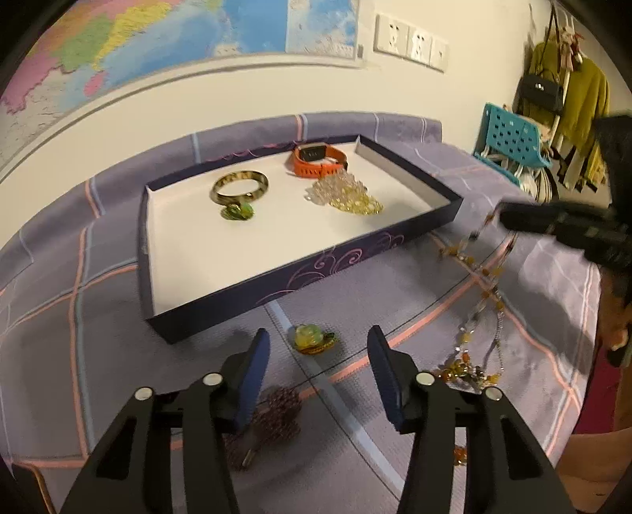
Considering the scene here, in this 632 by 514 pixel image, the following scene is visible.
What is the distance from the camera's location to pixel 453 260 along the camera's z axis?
0.20 meters

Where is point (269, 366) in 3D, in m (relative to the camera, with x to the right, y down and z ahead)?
(-0.028, 0.055, 0.133)

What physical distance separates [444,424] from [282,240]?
0.17 meters

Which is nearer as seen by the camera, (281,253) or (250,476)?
(250,476)

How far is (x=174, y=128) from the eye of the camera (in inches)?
10.03

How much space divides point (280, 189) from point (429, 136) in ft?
1.60

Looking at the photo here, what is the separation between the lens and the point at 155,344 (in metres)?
0.13

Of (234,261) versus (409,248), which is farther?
(409,248)

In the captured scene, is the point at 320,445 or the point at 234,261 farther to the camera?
the point at 234,261

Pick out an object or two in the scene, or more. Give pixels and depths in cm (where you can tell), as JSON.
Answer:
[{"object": "yellow-green pendant", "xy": [311, 338], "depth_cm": 13.8}, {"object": "teal basket", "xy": [509, 137]}, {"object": "green ring", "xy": [236, 212]}, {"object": "mottled bangle", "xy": [238, 186]}, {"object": "purple bead bracelet", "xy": [276, 415]}, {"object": "orange watch", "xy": [318, 160]}]

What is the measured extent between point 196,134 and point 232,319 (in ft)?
0.94

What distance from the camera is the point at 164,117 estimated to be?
23.4 centimetres

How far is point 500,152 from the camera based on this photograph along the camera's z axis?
2.030 feet

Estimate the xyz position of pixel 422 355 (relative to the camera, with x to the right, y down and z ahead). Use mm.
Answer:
(69, 54, 141)

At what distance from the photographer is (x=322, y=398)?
0.402 feet

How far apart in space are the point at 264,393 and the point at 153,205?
230mm

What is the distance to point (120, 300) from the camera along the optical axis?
147mm

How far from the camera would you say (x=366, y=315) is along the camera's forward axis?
159 mm
